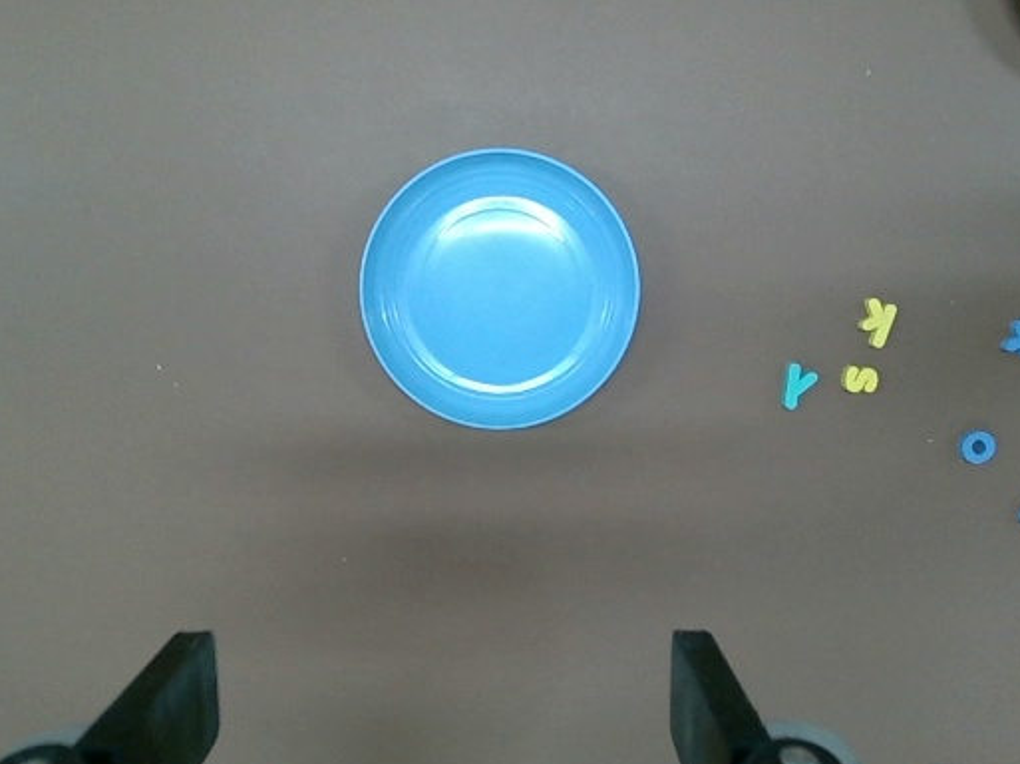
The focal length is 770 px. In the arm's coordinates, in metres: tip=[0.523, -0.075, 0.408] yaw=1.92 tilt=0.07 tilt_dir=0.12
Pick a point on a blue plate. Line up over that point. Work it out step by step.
Blue plate: pixel (500, 289)
Going straight down, the gripper lands at: (490, 355)
Gap right in the image ~ 0.007 m
Gap up in the image ~ 0.049 m
Image right, in the arm's axes = (cos(yaw), sin(yaw)) = (cos(1.92), sin(1.92)) = (-0.342, 0.940)
Image up, in the arm's axes = (-sin(yaw), cos(yaw)) = (-0.940, -0.342)
Move = gap right * image right + gap up * image up = 0.007 * (-0.342, 0.940) + 0.049 * (-0.940, -0.342) = (-0.048, -0.010) m
Target = tip + move = (0.523, -0.075) + (-0.048, -0.010) = (0.475, -0.085) m
Length of the move = sqrt((-0.048)**2 + (-0.010)**2) = 0.049 m
Lined up before the move (within 0.02 m)? 0.049 >= 0.02, so no
